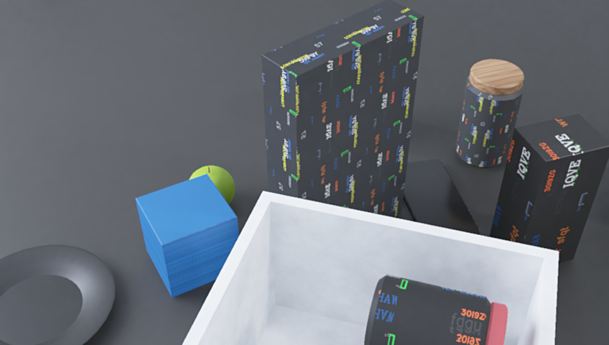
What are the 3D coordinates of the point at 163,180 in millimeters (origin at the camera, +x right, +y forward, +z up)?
(-203, 1020, -11)

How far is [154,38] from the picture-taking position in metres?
1.330

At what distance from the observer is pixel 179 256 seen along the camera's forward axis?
0.819m

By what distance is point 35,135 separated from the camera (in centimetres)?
110.2

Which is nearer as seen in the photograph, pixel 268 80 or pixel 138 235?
pixel 268 80

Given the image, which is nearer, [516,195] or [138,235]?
[516,195]

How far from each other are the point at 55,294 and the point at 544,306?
1.844 ft

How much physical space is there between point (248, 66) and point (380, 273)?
60.7 cm

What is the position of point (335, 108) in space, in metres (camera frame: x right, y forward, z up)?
(0.033, 0.750, 0.068)

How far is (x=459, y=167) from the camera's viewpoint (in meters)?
1.038

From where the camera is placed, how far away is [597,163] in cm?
79.0

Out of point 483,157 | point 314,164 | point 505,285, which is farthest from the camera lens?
point 483,157

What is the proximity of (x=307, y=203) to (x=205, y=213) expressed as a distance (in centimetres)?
15.7

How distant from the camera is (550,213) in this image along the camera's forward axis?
2.688 feet

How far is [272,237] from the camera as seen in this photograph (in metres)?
0.768

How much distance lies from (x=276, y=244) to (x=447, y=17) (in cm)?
78.4

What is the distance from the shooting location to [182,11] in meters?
1.412
